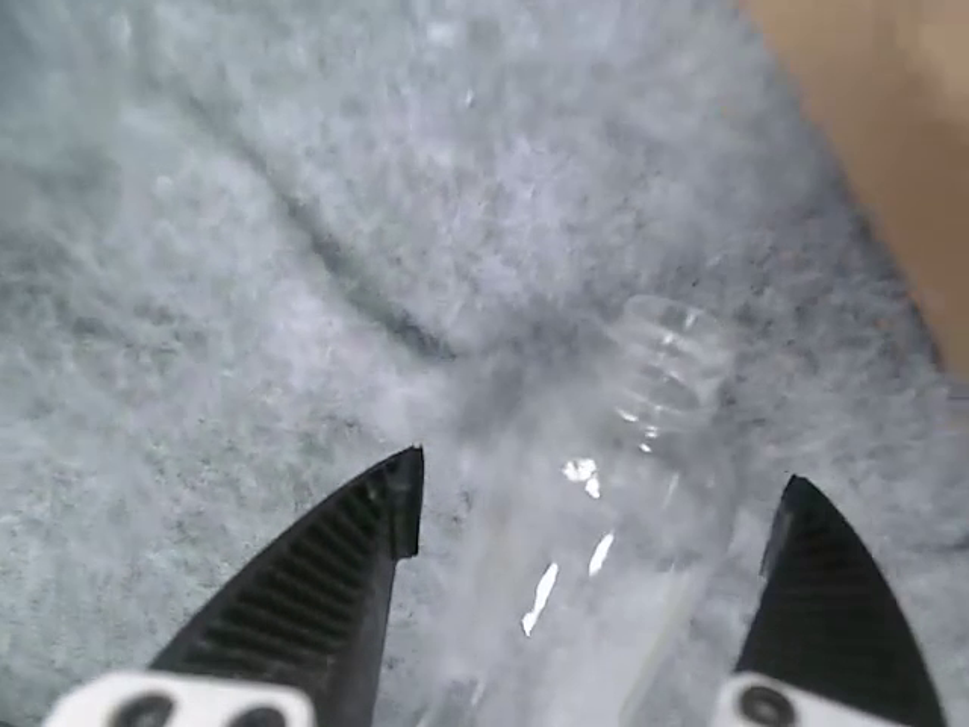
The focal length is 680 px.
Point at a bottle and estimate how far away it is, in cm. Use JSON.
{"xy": [597, 538], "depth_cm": 13.9}
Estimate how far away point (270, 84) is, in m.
0.115
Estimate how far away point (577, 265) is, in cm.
12.8
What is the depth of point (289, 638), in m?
0.086
